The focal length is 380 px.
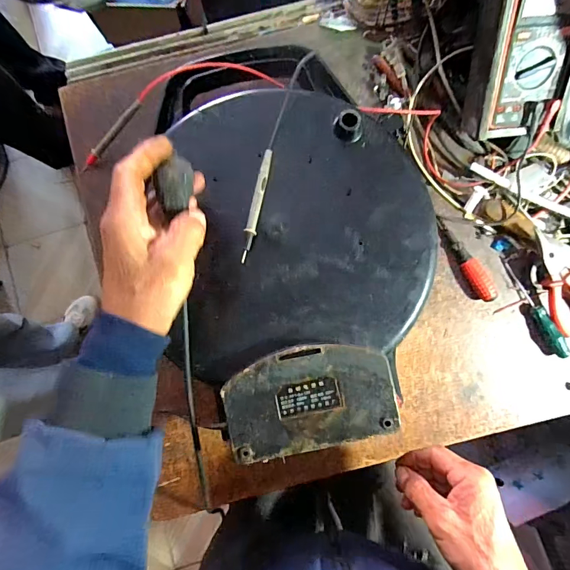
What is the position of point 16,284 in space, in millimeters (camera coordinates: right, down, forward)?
(-985, -3, 1413)

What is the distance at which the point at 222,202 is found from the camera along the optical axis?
41.0 centimetres

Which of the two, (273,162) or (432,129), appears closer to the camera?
(273,162)

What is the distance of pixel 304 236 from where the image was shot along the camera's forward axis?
1.317ft

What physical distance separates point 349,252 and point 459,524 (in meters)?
0.26

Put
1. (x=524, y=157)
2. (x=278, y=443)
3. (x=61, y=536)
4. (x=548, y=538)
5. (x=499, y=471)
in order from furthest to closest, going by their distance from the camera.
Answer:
1. (x=499, y=471)
2. (x=548, y=538)
3. (x=524, y=157)
4. (x=278, y=443)
5. (x=61, y=536)

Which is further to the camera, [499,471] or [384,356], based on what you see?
[499,471]

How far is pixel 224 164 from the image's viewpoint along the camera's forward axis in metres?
0.42

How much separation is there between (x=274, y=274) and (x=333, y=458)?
26.5 cm

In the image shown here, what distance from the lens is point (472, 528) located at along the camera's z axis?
1.047ft

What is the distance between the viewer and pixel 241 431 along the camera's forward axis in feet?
1.23

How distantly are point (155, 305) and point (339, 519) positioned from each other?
441mm

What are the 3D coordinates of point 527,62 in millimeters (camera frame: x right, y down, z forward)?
(279, -256, 443)

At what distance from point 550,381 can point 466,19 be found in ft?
1.59

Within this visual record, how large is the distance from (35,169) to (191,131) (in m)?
1.30

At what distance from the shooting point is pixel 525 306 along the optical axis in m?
0.50

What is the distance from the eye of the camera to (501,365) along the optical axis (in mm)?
501

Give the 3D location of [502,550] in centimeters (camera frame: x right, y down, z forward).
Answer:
(17.4, 21.3, 30.8)

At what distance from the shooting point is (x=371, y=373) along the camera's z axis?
1.207 feet

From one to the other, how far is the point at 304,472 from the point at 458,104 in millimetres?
525

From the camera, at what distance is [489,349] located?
19.65 inches

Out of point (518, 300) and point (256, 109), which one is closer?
point (256, 109)

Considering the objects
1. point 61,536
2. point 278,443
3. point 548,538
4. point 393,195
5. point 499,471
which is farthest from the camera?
point 499,471
